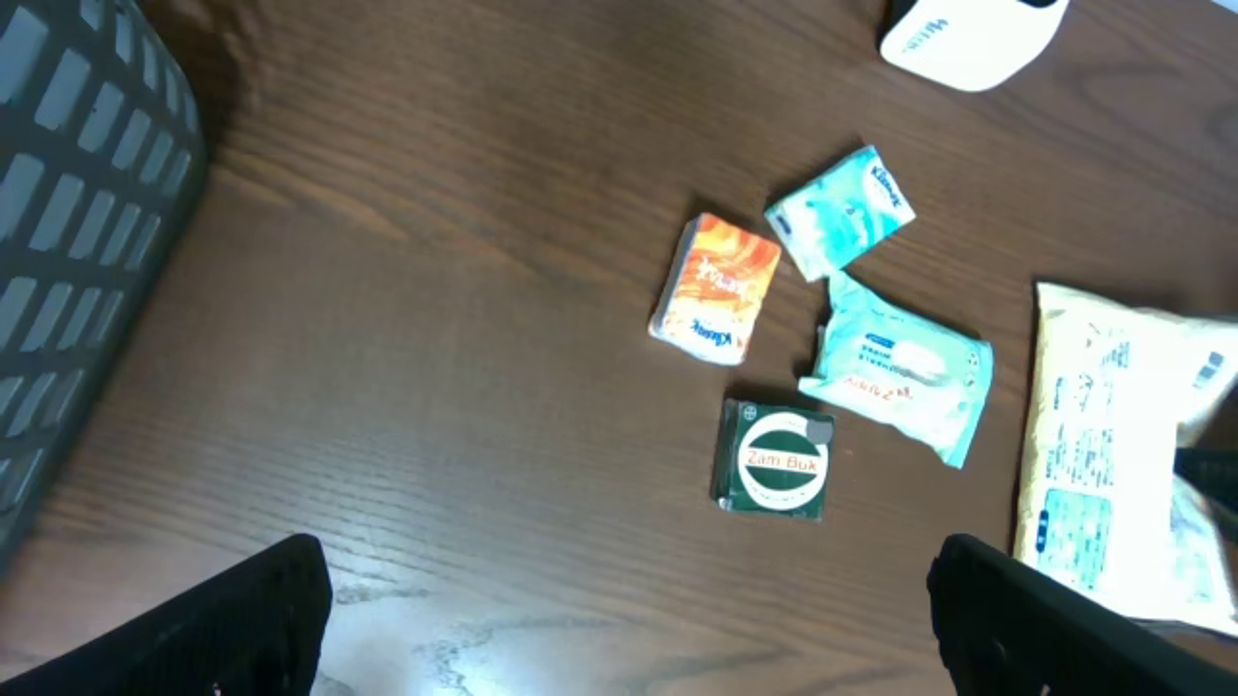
Q: Suppose the image were accidentally flipped top-to-bottom. On which side of centre would the teal wipes pouch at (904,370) then be, right or left?
A: right
Q: Once the photo is flipped top to bottom, which side of the frame holds the teal wipes pouch, left or right?
A: right
Q: Treating the picture as a map oriented with south at the top, which is further south: the teal wipes pouch or the orange packet at (724,263)?
A: the orange packet
